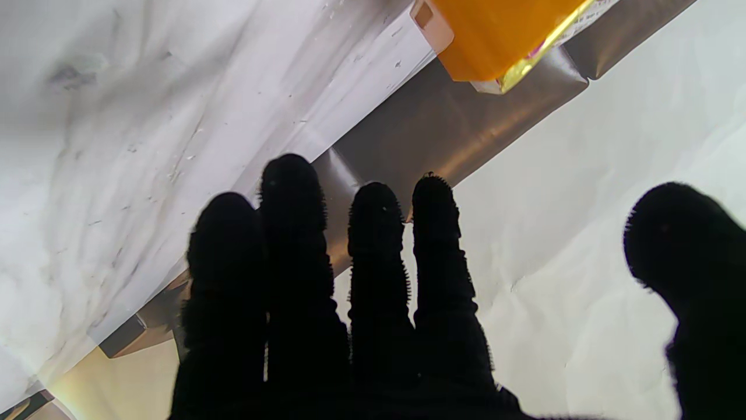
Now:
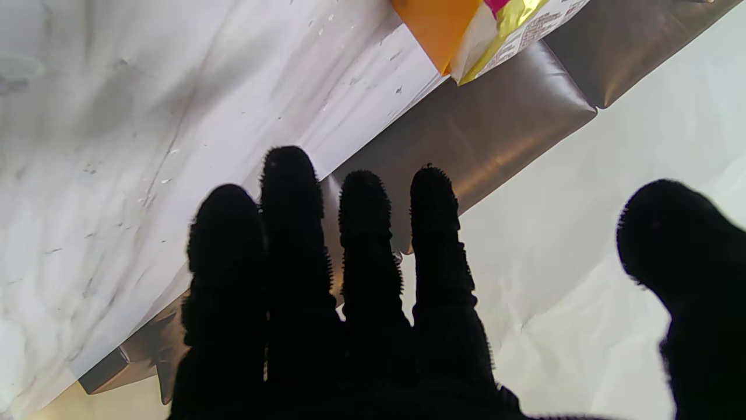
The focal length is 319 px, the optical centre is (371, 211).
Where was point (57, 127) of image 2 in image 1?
[111, 113]
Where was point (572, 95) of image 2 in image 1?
[565, 66]
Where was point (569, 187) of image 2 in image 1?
[559, 157]
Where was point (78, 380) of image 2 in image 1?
[98, 346]
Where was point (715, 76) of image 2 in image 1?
[704, 47]
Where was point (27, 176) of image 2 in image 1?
[84, 156]
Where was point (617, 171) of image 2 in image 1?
[605, 141]
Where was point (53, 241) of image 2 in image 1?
[95, 214]
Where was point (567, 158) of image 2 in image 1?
[559, 129]
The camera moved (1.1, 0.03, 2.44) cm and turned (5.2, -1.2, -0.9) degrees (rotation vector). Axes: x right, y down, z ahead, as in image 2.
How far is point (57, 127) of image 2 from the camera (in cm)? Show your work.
In image 1: (111, 113)
Lens distortion: small
Corrected for the turn = (111, 113) rotated by (-5.2, 1.2, 0.9) degrees = (129, 141)
Parallax in x = 129 - 57 = 72 px
Pixels from centre = 129 - 371 = -242 px
Depth = (focal length · move right - pixels from centre · move ahead) / parallax = (319 · 1.1 - (-242) · 2.44) / 72 = (350.9 - (-590.48)) / 72 = 941.38 / 72 = 13.1 cm
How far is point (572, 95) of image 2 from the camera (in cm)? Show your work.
In image 1: (565, 66)
Lens distortion: small
Corrected for the turn = (565, 66) rotated by (-5.2, 1.2, 0.9) degrees = (569, 101)
Parallax in y = 101 - 95 = 6 px, too small to triangulate
Depth ≈ 49.6 cm
